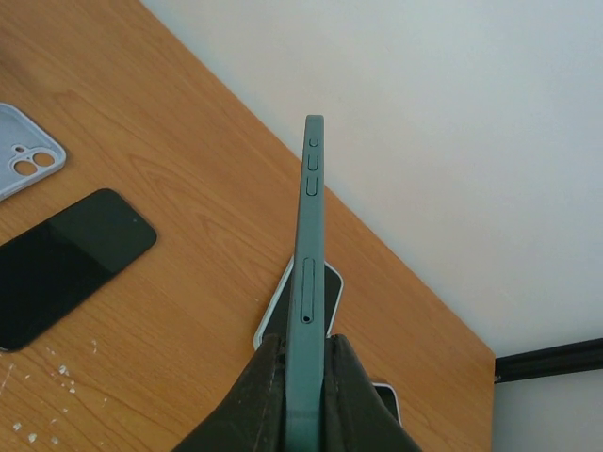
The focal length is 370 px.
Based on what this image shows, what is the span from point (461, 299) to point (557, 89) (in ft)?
1.114

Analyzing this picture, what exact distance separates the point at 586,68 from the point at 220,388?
1.522 feet

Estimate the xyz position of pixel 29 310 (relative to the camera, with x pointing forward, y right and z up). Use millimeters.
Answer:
(270, -201, -64)

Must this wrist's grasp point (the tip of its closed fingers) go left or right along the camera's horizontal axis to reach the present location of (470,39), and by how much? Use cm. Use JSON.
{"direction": "right", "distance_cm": 17.5}

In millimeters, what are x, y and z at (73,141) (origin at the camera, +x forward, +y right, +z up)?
(355, -222, 80)

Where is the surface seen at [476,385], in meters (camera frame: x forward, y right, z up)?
(0.549, 0.263, -0.242)

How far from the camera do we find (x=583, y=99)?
0.371 meters

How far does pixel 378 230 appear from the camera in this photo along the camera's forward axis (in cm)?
57.6

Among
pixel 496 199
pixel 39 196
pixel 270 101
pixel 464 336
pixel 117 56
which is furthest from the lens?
pixel 464 336

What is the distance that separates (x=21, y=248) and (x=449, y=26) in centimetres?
44.6

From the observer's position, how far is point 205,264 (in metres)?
0.379

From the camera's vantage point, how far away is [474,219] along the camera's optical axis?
1.643ft

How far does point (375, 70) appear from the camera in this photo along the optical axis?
0.436 meters

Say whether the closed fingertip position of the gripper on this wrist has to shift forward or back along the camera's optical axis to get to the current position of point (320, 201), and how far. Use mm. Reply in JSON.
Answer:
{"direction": "forward", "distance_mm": 21}

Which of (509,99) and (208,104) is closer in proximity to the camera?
(509,99)

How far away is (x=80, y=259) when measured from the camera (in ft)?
1.001

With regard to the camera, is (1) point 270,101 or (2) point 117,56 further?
(1) point 270,101

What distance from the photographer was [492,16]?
1.184ft

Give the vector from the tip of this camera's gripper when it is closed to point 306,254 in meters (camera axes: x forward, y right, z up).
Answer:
(0.005, 0.000, 0.024)

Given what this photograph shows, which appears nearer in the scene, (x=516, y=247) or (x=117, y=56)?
(x=117, y=56)

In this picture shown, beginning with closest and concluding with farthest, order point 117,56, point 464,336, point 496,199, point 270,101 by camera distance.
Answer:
1. point 117,56
2. point 496,199
3. point 270,101
4. point 464,336

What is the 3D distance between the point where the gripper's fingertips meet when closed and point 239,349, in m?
0.285

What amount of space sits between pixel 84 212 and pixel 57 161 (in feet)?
0.190

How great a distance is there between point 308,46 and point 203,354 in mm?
371

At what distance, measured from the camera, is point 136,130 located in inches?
15.84

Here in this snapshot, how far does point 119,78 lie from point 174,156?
113mm

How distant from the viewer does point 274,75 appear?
493 millimetres
